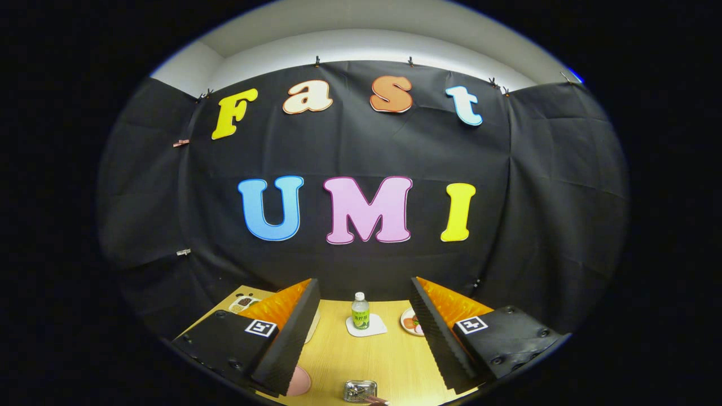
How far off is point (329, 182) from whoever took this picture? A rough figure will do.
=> 27 in.
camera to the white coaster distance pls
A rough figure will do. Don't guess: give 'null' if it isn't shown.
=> 22 in.
